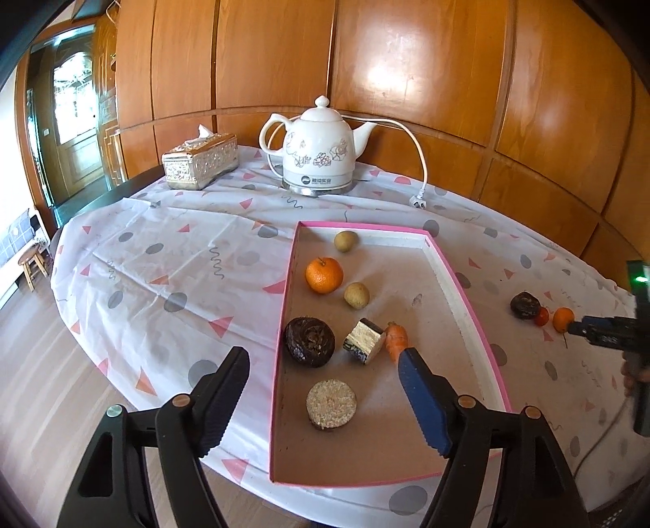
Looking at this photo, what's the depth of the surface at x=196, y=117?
about 61.7 centimeters

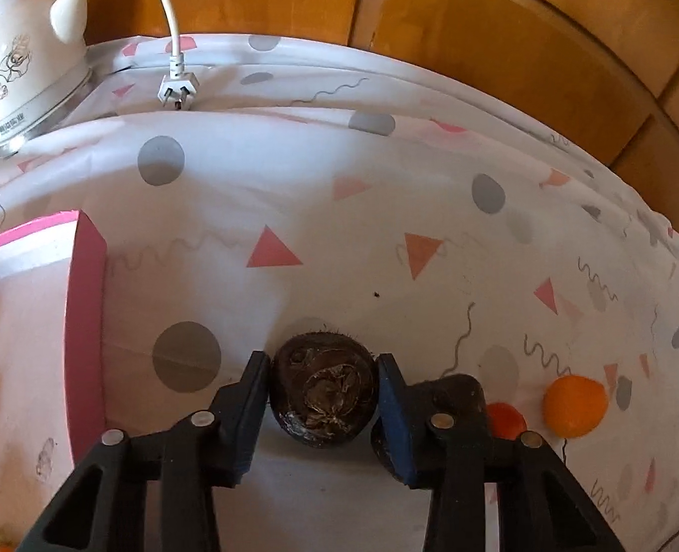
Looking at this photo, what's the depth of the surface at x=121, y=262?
about 12.8 centimeters

